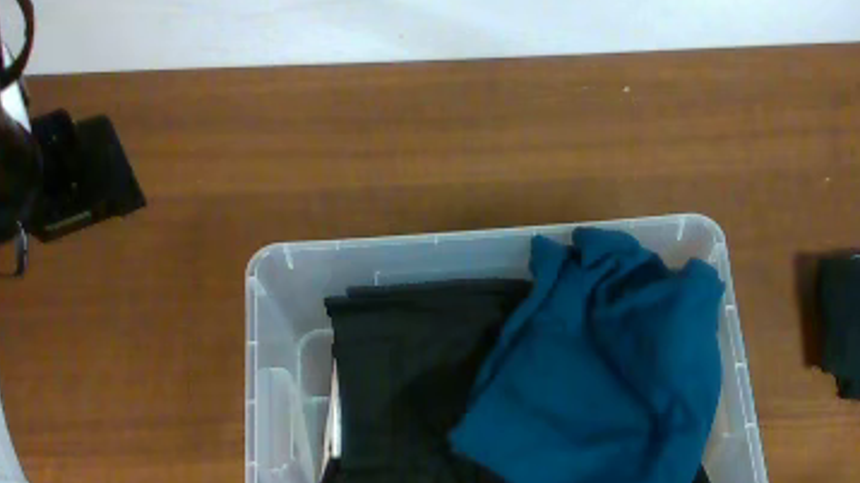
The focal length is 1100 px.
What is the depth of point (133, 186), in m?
0.697
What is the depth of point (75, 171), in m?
0.674
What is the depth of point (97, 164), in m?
0.696
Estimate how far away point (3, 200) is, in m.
0.621
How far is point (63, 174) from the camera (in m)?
0.672
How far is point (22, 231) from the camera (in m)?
0.664
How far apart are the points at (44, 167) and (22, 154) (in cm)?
4.2
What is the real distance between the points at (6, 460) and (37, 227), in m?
0.221
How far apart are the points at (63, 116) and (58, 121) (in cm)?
0.4
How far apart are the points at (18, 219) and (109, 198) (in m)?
0.060
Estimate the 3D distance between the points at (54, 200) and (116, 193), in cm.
4.0
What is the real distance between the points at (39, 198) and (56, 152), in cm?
3.8
